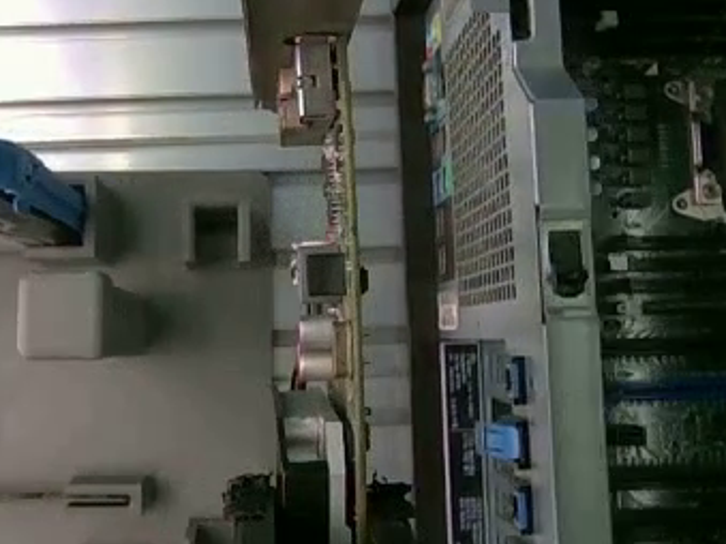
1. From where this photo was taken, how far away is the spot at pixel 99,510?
Close to 37.5 centimeters.
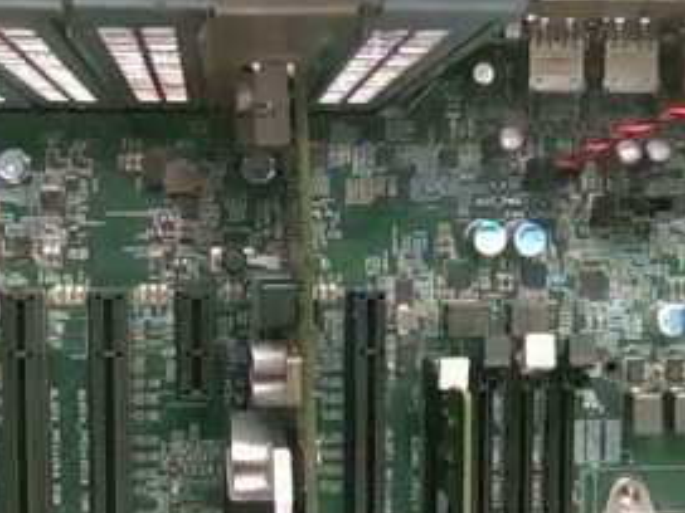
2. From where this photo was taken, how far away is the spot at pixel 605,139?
Close to 22.4 centimeters.
